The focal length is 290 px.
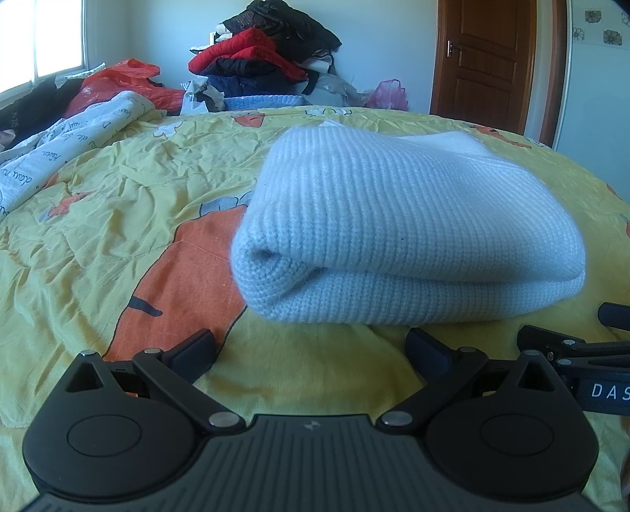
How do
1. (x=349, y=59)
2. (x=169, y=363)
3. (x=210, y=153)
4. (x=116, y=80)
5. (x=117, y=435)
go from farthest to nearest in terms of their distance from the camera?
(x=349, y=59) → (x=116, y=80) → (x=210, y=153) → (x=169, y=363) → (x=117, y=435)

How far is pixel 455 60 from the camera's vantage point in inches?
67.00

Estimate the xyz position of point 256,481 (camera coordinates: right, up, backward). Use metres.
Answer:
(-0.010, -0.040, -0.042)

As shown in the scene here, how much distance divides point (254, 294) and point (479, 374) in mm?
101

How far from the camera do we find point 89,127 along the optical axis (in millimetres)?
404

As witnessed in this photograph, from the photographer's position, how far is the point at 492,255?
124 mm

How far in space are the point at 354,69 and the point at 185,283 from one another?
231.5 cm

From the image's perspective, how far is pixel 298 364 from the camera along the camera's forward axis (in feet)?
0.445

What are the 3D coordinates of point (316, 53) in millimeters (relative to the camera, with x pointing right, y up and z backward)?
(31, 1380, -1612)

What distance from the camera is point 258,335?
14.9 centimetres

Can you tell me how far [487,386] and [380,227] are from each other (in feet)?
0.250

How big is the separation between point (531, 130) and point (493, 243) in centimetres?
270.6

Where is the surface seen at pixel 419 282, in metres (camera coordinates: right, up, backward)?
(0.053, -0.010, -0.139)

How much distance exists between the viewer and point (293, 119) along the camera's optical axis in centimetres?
53.0

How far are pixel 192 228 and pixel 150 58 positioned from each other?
2823 millimetres

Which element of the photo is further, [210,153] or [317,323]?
[210,153]

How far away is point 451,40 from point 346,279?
248.1cm

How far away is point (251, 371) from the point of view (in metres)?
0.132

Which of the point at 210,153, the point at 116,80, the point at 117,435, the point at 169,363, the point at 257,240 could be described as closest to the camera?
the point at 117,435

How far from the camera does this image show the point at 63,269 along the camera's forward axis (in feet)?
0.581

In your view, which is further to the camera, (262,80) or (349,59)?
(349,59)

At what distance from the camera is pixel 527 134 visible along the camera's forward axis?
1888mm

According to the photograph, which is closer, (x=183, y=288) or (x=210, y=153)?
(x=183, y=288)
